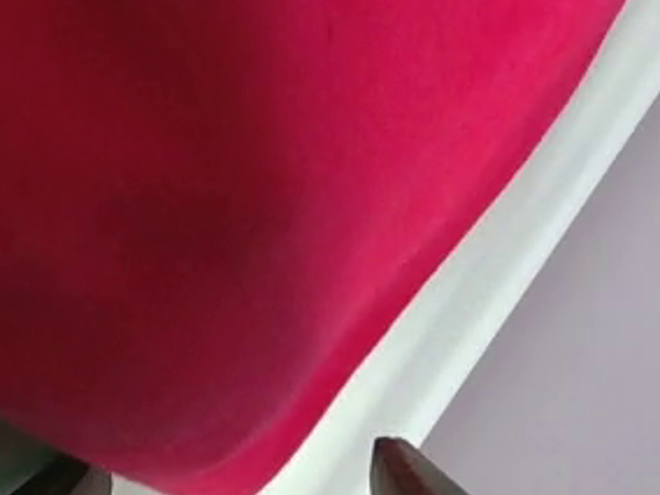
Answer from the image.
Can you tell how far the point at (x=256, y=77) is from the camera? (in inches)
4.2 inches

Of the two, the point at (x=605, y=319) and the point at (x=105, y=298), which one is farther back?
the point at (x=605, y=319)

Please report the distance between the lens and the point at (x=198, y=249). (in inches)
4.5 inches

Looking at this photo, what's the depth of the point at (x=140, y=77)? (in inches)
3.6 inches

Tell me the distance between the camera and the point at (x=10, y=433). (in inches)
4.8 inches

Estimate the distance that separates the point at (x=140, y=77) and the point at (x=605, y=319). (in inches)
18.7 inches

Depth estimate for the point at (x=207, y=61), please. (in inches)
3.9 inches

